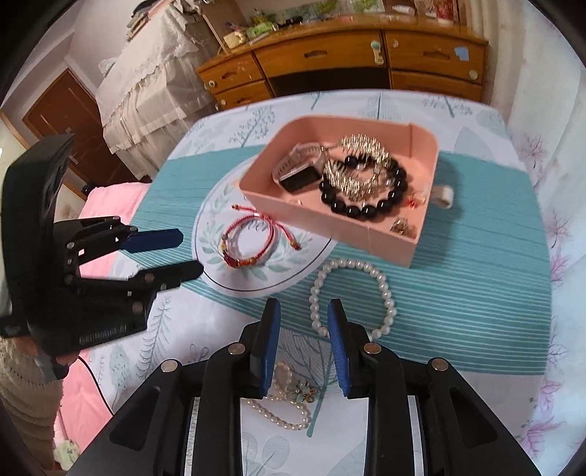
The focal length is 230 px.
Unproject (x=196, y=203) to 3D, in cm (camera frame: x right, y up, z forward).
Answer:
(-15.9, 7.4, 30.6)

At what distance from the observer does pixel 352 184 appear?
0.702ft

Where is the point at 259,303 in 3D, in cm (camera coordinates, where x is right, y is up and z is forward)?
(-4.1, -4.8, 20.6)

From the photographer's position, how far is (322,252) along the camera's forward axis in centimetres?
20.8

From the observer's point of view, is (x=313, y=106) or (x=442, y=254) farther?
(x=313, y=106)

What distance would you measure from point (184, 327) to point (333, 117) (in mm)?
291

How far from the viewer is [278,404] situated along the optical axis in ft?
0.53

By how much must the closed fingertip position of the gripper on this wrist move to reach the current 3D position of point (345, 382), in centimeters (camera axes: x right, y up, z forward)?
(1.4, -0.9, -6.1)

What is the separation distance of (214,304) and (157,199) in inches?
10.99

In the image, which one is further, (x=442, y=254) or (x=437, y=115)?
(x=437, y=115)

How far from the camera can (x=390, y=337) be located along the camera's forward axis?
15.9cm

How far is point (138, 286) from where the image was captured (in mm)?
114

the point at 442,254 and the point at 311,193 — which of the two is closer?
the point at 442,254

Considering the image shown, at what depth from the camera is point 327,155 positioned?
224mm

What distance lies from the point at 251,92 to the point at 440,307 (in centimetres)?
107.9

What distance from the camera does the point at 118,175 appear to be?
205.8cm

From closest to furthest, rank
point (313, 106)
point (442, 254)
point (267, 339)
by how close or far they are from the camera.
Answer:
point (267, 339) → point (442, 254) → point (313, 106)

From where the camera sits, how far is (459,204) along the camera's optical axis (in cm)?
18.3

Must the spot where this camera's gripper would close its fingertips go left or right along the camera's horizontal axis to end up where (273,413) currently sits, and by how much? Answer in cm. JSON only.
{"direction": "left", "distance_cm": 2.6}

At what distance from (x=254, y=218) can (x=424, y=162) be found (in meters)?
0.20

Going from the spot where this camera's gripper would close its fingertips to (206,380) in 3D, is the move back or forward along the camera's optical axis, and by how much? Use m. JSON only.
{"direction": "back", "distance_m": 0.069}

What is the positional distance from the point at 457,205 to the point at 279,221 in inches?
7.33

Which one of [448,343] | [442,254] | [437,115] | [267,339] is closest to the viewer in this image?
[267,339]

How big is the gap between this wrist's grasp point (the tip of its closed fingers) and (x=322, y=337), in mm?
60

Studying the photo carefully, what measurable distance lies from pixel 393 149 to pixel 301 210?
0.449ft

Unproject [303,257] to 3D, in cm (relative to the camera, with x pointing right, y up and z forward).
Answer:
(0.1, -0.5, 21.2)

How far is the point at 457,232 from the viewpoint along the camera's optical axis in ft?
0.57
